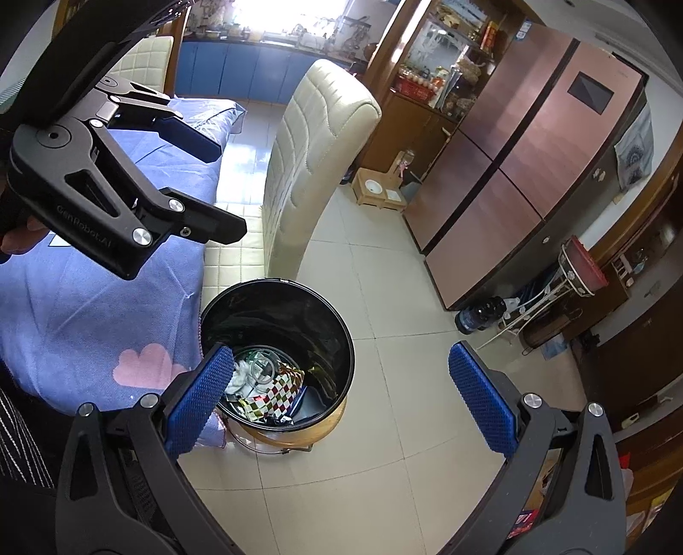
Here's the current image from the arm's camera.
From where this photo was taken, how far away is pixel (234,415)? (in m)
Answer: ~0.260 m
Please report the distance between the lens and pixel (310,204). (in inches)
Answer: ~15.1 in
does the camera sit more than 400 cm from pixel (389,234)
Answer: no
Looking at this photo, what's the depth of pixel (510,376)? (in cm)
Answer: ~137.1 cm
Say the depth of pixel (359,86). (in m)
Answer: ~0.314 m
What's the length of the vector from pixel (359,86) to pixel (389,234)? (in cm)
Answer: ~144.7 cm
